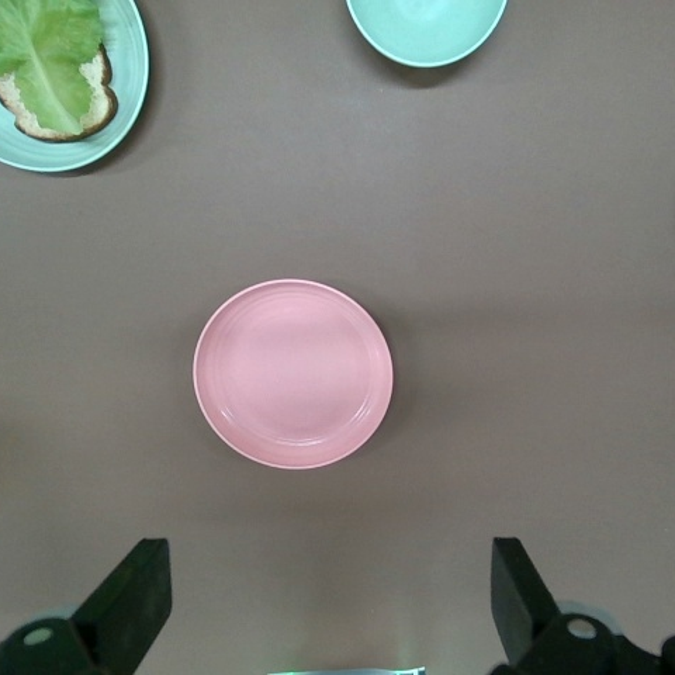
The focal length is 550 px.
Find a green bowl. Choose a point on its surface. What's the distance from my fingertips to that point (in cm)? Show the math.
Where the fingertips would meet: at (333, 549), depth ≈ 16.4 cm
Green bowl: at (421, 34), depth ≈ 47.3 cm
Ahead = object depth - fingertip depth = 47.3 - 16.4 = 30.9 cm
Right of the fingertips ≈ 5.7 cm
Down from the fingertips ≈ -33.2 cm
Straight-line distance = √(ahead² + right² + down²) = √(30.9² + 5.7² + (-33.2)²) = 45.7 cm
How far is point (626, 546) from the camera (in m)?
0.619
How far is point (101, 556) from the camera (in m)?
0.611
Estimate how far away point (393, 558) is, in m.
0.618
